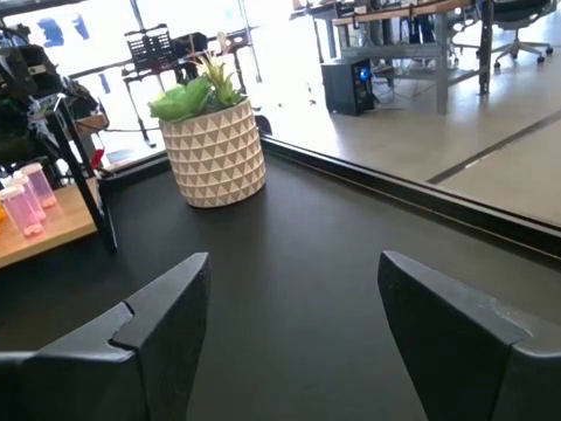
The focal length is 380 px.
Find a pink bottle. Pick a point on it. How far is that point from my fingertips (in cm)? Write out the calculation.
Where the fingertips would meet: at (304, 273), depth ≈ 10.9 cm
Pink bottle: at (11, 194), depth ≈ 43.8 cm
Ahead = object depth - fingertip depth = 43.8 - 10.9 = 32.9 cm
Right of the fingertips ≈ -30.9 cm
Down from the fingertips ≈ -3.5 cm
Total distance = √(ahead² + right² + down²) = √(32.9² + (-30.9)² + (-3.5)²) = 45.3 cm
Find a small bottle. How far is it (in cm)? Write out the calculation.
Location: (32, 170)
Edge pixels: (29, 165), (50, 207)
Size in pixels = √((50 - 29)² + (207 - 165)²) = 47 px
Physical size ≈ 6.4 cm
Depth = focal length · physical size / size in pixels = 380 · 6.4 / 47 = 51.7 cm
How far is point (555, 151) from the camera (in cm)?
203.7
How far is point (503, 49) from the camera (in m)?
3.409
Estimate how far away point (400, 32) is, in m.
2.962
